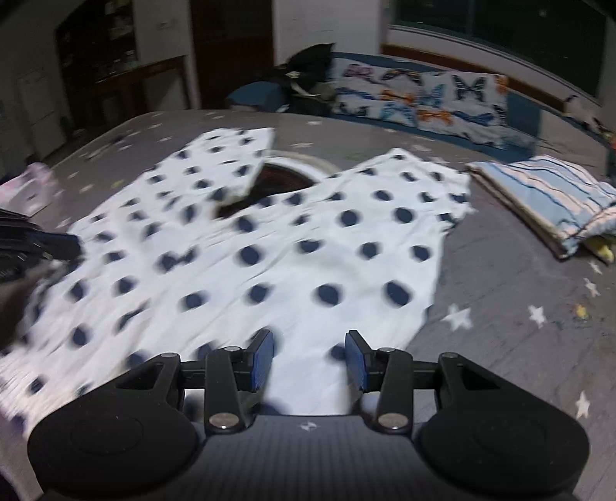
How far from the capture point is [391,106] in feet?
4.954

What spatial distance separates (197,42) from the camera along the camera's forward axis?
2010 millimetres

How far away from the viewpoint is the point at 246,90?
1.363m

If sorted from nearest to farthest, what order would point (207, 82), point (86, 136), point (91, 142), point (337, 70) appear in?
point (91, 142)
point (337, 70)
point (207, 82)
point (86, 136)

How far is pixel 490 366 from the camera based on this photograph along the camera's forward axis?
0.159 meters

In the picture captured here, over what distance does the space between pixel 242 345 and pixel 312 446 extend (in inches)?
5.30

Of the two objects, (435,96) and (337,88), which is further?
(337,88)

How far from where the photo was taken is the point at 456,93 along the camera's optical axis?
4.533ft

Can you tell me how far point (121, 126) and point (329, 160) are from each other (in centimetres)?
63.3

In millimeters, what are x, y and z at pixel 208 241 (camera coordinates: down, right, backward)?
(-9, -89, -247)

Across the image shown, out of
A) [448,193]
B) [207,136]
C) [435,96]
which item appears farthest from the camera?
[435,96]

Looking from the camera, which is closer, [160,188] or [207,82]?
[160,188]

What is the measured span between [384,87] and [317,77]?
413 mm

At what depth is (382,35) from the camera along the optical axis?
1.641 meters

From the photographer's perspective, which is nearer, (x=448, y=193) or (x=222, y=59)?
(x=448, y=193)

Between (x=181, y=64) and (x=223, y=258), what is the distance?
2.819 metres

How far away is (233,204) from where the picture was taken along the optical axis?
30.0 centimetres

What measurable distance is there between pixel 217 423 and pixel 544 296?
0.942 feet

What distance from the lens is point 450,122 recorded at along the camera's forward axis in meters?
1.436

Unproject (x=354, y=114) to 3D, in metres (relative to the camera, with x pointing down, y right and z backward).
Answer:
(-0.792, 0.269, -1.532)

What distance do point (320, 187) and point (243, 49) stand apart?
95.97 inches

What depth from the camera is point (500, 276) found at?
222 millimetres

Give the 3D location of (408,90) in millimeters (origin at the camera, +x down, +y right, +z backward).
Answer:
(-984, 611, -1491)
